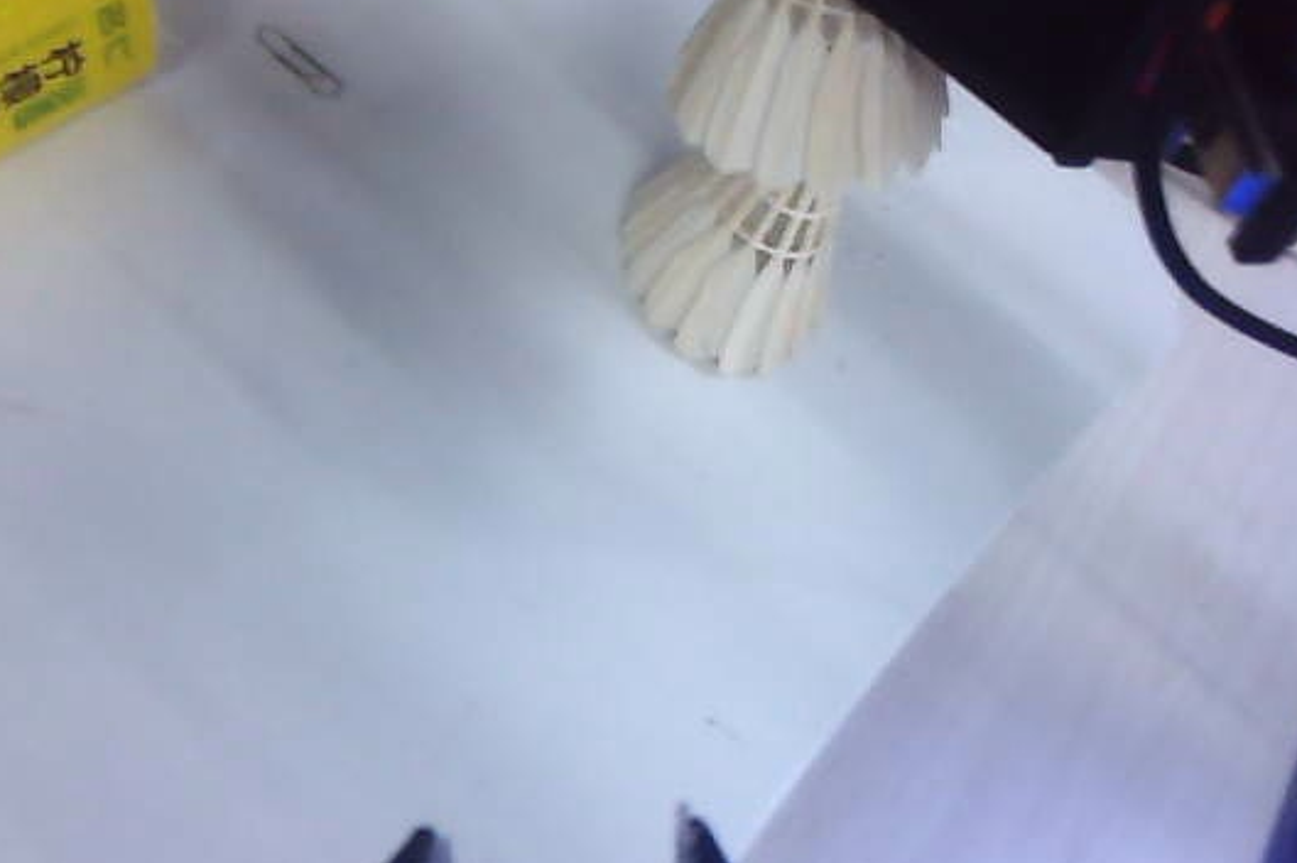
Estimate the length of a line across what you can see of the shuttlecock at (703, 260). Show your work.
True span ≈ 5.8 cm
Edge pixels: (622, 236), (822, 296)
Span in the image = sqrt((822 - 622)^2 + (296 - 236)^2) = 209 px
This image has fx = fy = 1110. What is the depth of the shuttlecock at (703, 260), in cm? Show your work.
Depth = focal length * true span / span in the image = 1110 * 5.8 / 209 = 30.8 cm
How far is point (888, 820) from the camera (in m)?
0.326
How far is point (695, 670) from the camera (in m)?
0.264
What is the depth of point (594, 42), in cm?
34.7
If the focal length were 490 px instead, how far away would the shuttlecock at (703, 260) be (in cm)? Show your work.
Depth = focal length * true span / span in the image = 490 * 5.8 / 209 = 13.6 cm
